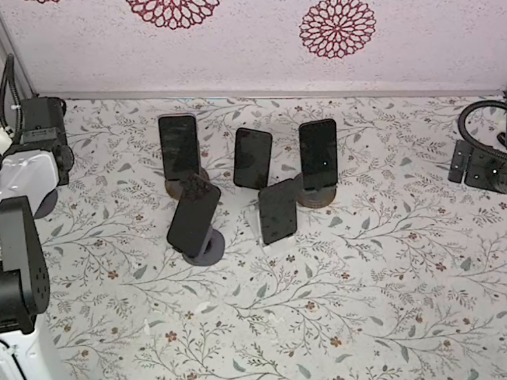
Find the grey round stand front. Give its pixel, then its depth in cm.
(213, 247), 98.4 cm
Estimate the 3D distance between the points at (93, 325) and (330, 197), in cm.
51.0
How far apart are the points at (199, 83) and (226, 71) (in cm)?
7.7
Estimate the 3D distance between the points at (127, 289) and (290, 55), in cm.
63.1
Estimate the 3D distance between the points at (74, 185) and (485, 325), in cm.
82.8
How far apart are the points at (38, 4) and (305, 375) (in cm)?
89.4
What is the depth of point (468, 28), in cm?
115.6
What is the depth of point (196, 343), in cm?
86.9
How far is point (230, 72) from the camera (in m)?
1.24
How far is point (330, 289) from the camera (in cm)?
92.7
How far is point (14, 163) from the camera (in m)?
0.66
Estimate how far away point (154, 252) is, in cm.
97.5
